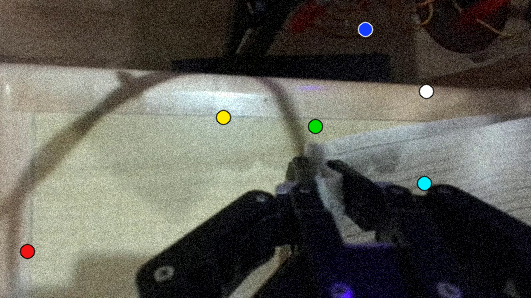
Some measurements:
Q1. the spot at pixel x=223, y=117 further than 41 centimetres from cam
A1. No.

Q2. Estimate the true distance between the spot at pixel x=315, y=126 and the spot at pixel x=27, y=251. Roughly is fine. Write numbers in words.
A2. Sixteen centimetres.

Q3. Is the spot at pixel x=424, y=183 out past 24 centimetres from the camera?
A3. No.

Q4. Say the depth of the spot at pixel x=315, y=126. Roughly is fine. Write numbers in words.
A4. Eighteen centimetres.

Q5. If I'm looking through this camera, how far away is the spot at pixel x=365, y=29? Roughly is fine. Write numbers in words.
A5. One hundred two centimetres.

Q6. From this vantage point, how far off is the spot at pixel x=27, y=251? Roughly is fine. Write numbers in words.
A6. Fifteen centimetres.

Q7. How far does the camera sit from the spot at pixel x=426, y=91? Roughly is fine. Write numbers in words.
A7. Nineteen centimetres.

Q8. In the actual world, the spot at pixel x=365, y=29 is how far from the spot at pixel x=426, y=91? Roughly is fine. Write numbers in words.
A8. Ninety-three centimetres.

